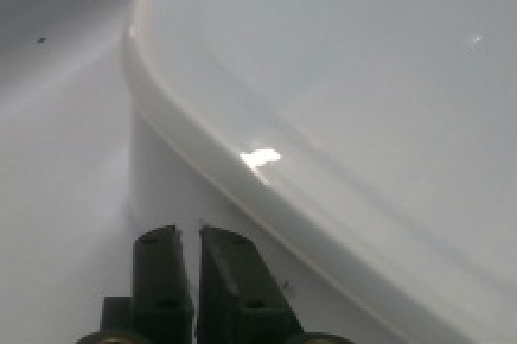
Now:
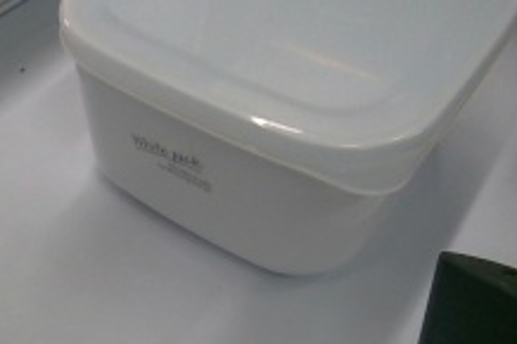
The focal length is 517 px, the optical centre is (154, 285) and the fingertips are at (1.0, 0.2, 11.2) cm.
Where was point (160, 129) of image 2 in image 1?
[242, 230]
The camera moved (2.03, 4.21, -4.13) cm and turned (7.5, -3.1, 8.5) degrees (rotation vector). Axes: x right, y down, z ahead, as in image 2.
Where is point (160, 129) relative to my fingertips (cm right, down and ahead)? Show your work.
Match in image 1: (242, 230)
Lens distortion: small
Corrected for the turn = (242, 230) rotated by (-7.5, 3.1, -8.5) degrees = (266, 283)
Shift in y = 283 - 129 = 154 px
Pixels from centre = 283 - 285 = -2 px
Depth = (focal length * move down - pixels from centre * move ahead) / shift = (517 * 4.21 - (-2) * (-4.13)) / 154 = (2176.57 - 8.26) / 154 = 2168.31 / 154 = 14.1 cm
Right of the camera = (x - centre x) * depth / focal length = (160 - 154) * 14.1 / 517 = 0.2 cm
Down from the camera = (y - centre y) * depth / focal length = (129 - 285) * 14.1 / 517 = -4.3 cm
From the fingertips = (right, down, depth) - fingertips = (0.2, -4.3, 14.1) - (1.0, 0.2, 11.2) = (-0.8, -4.5, 2.9) cm
Between the fingers? no
